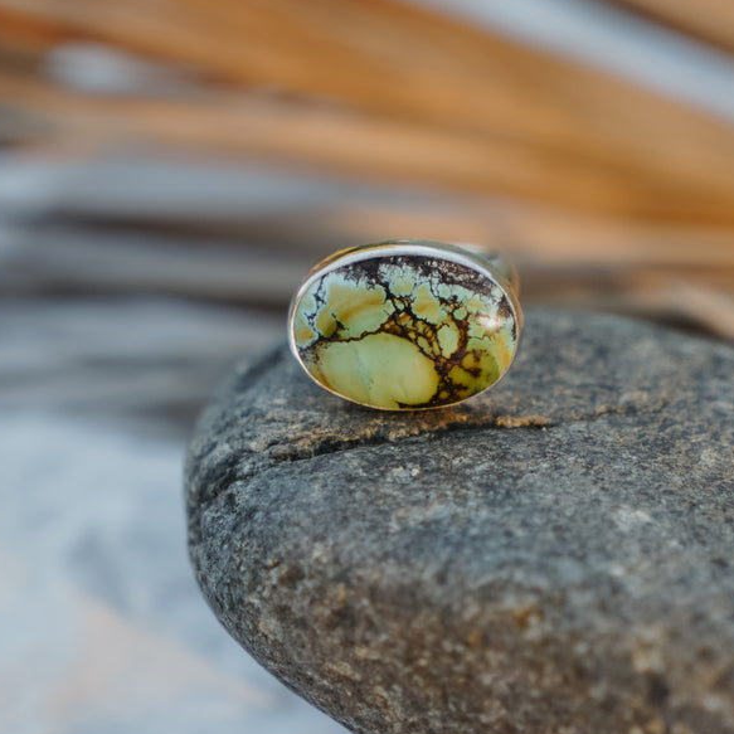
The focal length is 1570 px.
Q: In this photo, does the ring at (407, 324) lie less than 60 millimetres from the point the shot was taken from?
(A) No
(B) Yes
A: A
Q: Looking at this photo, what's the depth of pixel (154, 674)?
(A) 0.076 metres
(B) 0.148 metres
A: B
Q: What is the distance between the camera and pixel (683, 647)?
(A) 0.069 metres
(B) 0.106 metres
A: B
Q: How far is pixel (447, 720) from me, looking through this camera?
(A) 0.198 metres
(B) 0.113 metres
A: B
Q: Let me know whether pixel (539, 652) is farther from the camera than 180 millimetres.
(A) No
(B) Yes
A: A
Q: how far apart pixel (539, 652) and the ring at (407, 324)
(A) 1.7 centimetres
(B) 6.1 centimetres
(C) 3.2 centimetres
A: C
